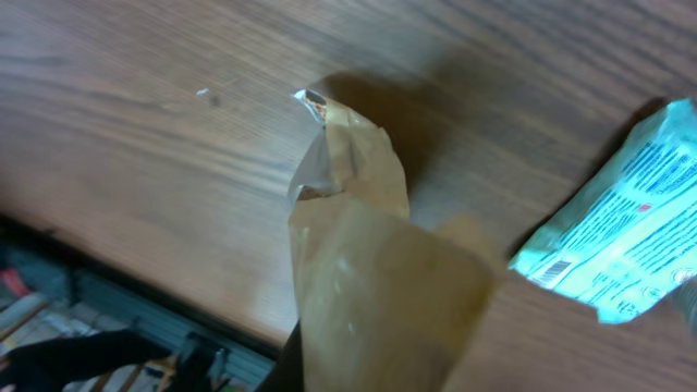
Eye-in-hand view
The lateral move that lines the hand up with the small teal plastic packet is 147mm right.
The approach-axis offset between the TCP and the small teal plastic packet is 92mm.
